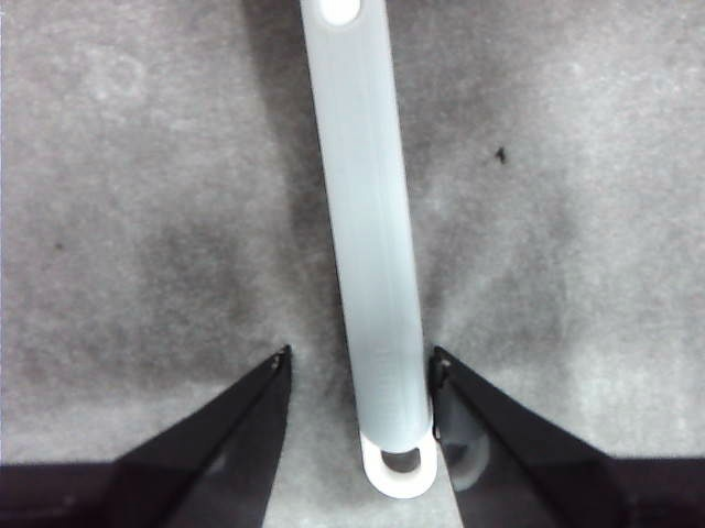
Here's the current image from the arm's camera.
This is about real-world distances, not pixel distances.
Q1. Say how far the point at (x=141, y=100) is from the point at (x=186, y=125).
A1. 0.5 inches

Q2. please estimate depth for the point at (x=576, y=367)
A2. 5.2 inches

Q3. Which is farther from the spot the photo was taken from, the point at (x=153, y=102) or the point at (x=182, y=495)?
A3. The point at (x=153, y=102)

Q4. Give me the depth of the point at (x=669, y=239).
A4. 5.2 inches

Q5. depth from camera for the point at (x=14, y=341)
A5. 5.1 inches

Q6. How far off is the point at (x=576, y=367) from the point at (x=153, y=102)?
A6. 5.1 inches

